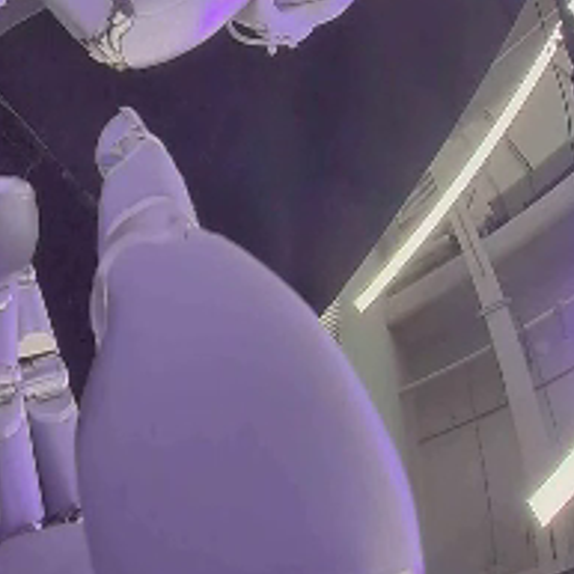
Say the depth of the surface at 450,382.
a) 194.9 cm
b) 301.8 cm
b) 301.8 cm
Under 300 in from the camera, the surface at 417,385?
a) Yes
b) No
a) Yes
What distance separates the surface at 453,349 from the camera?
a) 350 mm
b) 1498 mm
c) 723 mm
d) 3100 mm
d) 3100 mm
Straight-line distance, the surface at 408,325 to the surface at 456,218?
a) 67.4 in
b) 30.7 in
b) 30.7 in
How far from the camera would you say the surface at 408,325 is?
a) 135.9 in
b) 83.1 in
a) 135.9 in
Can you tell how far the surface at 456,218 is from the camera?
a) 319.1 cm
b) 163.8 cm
a) 319.1 cm
